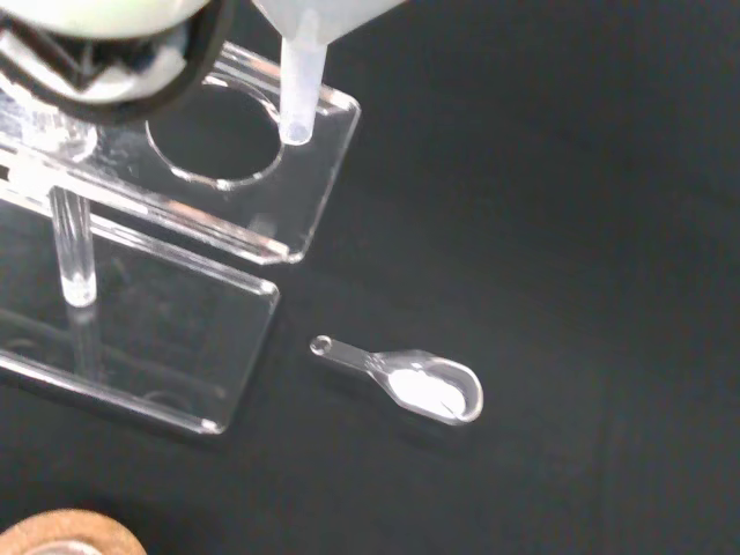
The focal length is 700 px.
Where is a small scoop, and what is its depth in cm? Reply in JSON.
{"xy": [435, 387], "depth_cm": 42.1}
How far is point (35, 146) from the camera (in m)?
0.22
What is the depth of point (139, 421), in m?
0.37
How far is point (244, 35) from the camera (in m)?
0.51
